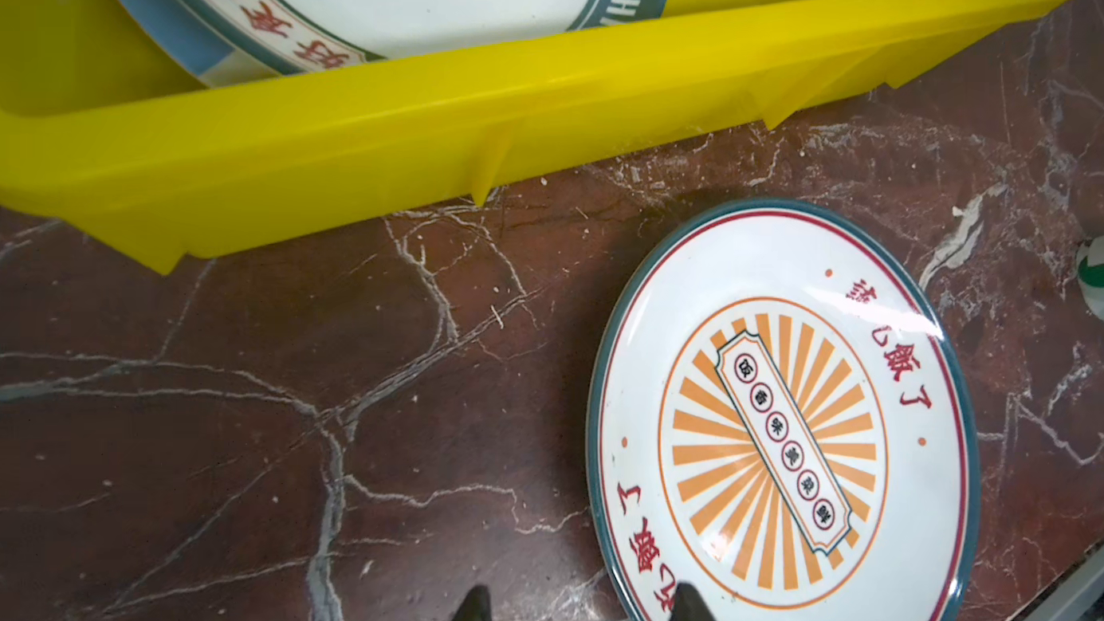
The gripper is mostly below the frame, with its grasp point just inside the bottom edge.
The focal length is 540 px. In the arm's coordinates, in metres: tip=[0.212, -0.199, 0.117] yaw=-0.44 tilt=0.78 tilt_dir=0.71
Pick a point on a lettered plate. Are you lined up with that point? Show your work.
Lettered plate: pixel (785, 459)
Spot straight below the gripper: (461, 524)
Error right in the picture ≈ 0.140 m
Error up in the picture ≈ 0.019 m
Picture right, in the arm's axes = (cos(yaw), sin(yaw)) = (cos(-0.44), sin(-0.44)) = (0.905, -0.426)
Picture up, in the arm's axes = (-sin(yaw), cos(yaw)) = (0.426, 0.905)
Move = error right × picture right + error up × picture up = 0.140 × (0.905, -0.426) + 0.019 × (0.426, 0.905) = (0.135, -0.042) m
Goal = tip + move = (0.212, -0.199) + (0.135, -0.042) = (0.347, -0.241) m
Length of the move = √(0.135² + (-0.042)²) = 0.141 m
Lined up (within 0.02 m)? 0.141 ≥ 0.02, so no
